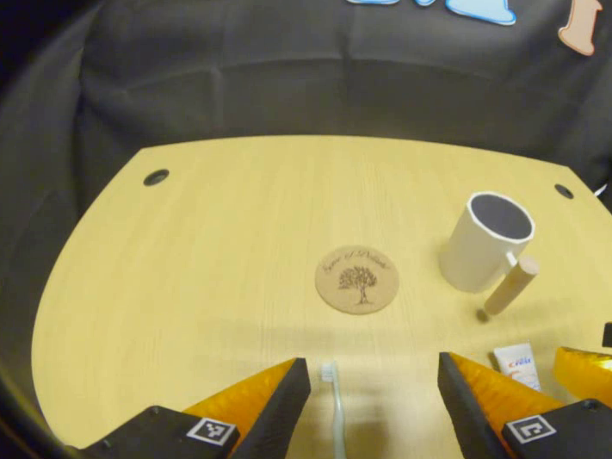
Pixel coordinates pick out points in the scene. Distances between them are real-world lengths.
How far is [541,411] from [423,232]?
317 millimetres

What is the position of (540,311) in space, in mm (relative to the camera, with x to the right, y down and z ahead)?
(283, 115, 234)

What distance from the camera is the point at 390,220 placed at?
14.39 inches

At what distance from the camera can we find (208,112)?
2.225 feet

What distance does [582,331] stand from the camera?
0.643 ft

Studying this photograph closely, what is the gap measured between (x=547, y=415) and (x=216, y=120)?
0.845m

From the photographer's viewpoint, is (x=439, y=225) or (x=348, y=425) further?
(x=439, y=225)

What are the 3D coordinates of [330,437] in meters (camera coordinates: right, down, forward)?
(0.007, 0.201, 0.172)

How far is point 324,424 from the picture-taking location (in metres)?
0.184

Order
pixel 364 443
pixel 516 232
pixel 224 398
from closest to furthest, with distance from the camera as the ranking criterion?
pixel 224 398 < pixel 364 443 < pixel 516 232

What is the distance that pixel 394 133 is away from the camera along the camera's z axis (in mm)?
645

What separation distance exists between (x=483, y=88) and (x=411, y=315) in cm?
63.8

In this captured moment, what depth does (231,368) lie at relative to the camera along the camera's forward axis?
0.229 m

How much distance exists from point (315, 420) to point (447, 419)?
121 mm

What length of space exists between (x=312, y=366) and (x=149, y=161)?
0.595m

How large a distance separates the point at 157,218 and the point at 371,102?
54.5 cm

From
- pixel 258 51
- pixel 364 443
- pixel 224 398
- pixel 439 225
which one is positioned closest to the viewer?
pixel 224 398

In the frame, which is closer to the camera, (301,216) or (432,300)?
(432,300)

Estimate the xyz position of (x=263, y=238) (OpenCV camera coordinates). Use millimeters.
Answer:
(-55, 12, 352)

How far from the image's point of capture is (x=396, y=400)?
0.193 meters

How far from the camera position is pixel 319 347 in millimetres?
242

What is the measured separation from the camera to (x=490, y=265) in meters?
0.229

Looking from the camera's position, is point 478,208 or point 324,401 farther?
point 478,208
